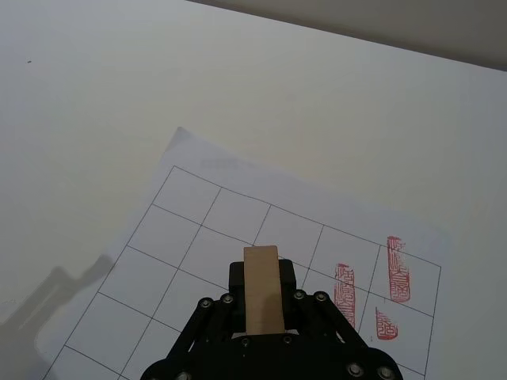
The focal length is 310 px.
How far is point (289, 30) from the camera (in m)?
0.298
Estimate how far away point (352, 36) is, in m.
0.304
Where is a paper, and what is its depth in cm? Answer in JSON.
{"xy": [214, 203], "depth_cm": 22.8}
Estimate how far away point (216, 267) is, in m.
0.208
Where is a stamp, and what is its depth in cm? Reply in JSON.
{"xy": [398, 269], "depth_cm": 20.5}
